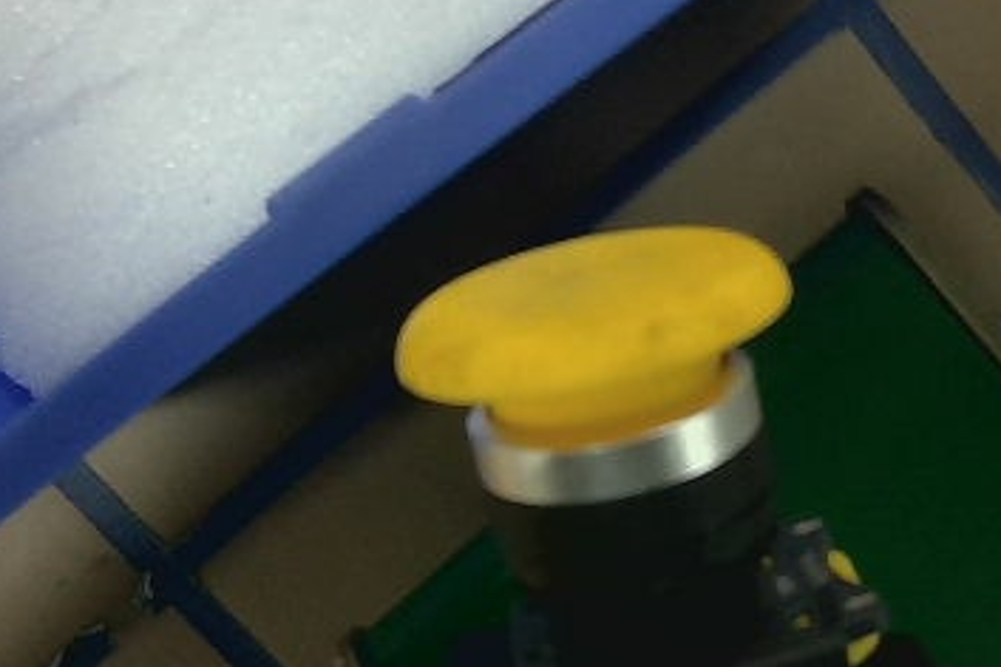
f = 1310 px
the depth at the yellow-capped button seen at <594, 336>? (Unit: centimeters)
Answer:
13.5
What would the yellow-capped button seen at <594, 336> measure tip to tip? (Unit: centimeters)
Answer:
4.4
